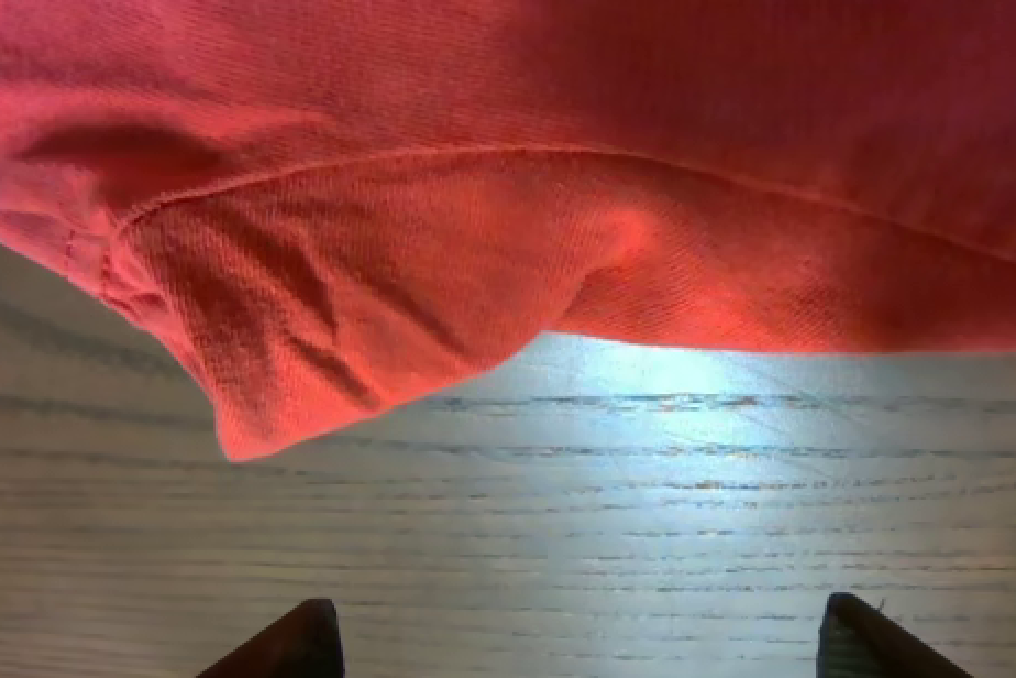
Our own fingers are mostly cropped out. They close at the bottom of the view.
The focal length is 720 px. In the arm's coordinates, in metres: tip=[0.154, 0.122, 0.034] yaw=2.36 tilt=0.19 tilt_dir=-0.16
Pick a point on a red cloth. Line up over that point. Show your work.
Red cloth: at (355, 186)
Where the gripper would land: (618, 440)
Offset right in the picture ≈ -0.039 m
Offset up in the picture ≈ 0.050 m
Picture right, in the arm's axes = (cos(yaw), sin(yaw)) = (cos(2.36), sin(2.36)) = (-0.710, 0.704)
Picture up, in the arm's axes = (-sin(yaw), cos(yaw)) = (-0.704, -0.710)
Move = offset right · picture right + offset up · picture up = -0.039 · (-0.710, 0.704) + 0.050 · (-0.704, -0.710) = (-0.008, -0.063) m
New position = tip + move = (0.154, 0.122) + (-0.008, -0.063) = (0.146, 0.059) m
Distance to move = √((-0.008)² + (-0.063)²) = 0.064 m
Lined up before moving (within 0.02 m)? 0.064 ≥ 0.02, so no
